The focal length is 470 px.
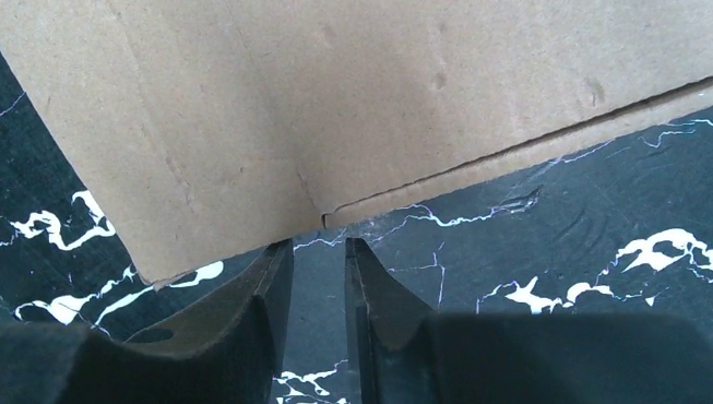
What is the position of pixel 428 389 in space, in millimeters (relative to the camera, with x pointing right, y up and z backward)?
(7, -18, -46)

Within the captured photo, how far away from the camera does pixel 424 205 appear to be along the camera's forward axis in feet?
0.609

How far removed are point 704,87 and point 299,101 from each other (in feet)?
0.300

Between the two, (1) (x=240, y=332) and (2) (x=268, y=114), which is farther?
(2) (x=268, y=114)

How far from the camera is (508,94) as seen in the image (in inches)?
4.34

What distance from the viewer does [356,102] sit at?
113mm

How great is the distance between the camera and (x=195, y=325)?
7.8 cm

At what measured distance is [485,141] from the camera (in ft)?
0.376

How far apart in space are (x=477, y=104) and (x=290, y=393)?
0.563 ft

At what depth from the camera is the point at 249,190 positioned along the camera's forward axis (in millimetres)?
125

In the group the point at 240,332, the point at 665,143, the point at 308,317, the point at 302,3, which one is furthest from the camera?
the point at 308,317

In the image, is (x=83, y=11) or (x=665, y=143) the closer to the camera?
(x=83, y=11)

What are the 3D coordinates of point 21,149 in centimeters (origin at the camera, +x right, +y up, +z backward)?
(-14.0, 2.2, -19.0)

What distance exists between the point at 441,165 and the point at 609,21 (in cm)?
4.7

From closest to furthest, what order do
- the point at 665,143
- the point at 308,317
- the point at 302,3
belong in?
the point at 302,3 → the point at 665,143 → the point at 308,317

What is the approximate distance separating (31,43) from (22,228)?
123 millimetres

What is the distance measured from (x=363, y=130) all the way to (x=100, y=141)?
2.81 inches

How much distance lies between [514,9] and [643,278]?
137mm

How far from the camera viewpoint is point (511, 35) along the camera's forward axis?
4.13 inches

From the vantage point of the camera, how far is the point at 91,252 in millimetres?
206

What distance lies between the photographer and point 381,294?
96 millimetres

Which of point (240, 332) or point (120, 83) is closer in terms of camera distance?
point (240, 332)

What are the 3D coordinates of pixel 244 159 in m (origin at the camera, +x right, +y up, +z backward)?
(-0.029, 0.011, -0.122)
